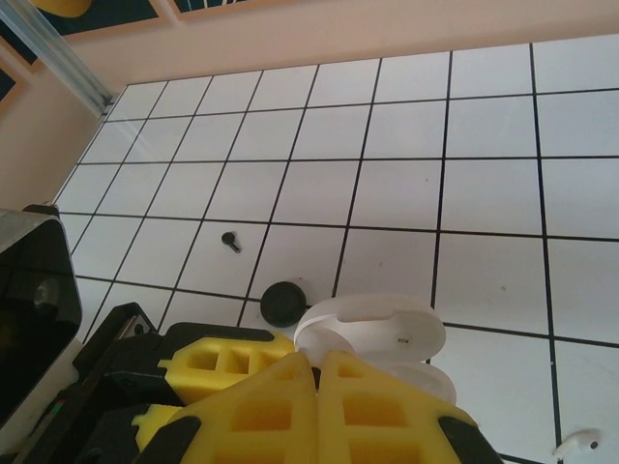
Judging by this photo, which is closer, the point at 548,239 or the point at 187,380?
the point at 187,380

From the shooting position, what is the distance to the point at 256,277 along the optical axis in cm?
44.0

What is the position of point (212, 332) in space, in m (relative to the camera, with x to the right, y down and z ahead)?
(-0.035, 0.035, 0.139)

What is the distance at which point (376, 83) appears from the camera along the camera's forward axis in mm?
549

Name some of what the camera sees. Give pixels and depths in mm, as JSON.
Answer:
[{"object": "black earbud", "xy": [230, 240], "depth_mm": 471}, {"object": "open case", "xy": [377, 329], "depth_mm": 117}]

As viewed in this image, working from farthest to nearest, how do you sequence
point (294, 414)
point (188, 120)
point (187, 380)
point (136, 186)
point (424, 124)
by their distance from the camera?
1. point (188, 120)
2. point (136, 186)
3. point (424, 124)
4. point (187, 380)
5. point (294, 414)

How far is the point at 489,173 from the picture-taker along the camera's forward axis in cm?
42.4

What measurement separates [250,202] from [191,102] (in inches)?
10.75

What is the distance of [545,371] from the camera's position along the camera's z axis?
0.315m

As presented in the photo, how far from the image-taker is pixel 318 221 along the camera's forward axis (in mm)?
456

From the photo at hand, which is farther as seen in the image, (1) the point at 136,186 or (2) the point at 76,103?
(2) the point at 76,103

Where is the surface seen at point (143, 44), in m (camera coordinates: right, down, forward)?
(-0.288, -0.333, 0.659)

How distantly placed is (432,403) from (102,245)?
0.570 metres

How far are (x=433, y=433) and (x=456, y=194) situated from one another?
39.9 centimetres

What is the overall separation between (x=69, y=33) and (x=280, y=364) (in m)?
0.820

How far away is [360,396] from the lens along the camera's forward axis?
0.230 feet

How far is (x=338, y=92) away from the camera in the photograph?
0.563 metres

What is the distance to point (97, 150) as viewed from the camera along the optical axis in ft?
2.185
